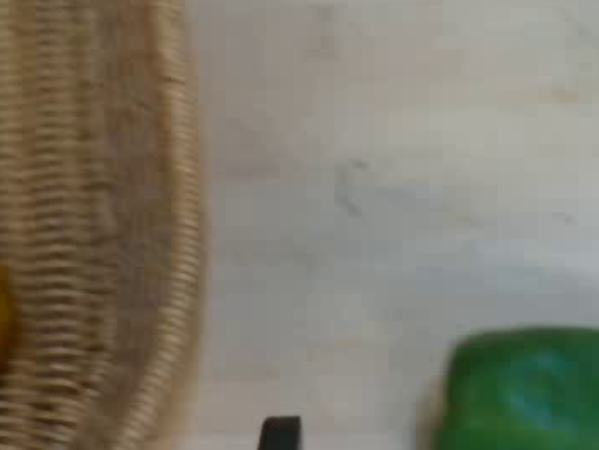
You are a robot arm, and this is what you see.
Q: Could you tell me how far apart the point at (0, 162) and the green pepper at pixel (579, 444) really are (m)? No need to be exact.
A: 0.24 m
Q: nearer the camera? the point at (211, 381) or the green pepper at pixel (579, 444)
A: The green pepper at pixel (579, 444)
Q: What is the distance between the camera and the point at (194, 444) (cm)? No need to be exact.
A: 35 cm
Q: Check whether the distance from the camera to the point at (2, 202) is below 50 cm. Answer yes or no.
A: Yes
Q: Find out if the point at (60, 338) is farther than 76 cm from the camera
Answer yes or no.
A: No
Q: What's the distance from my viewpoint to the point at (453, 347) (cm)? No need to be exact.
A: 34 cm
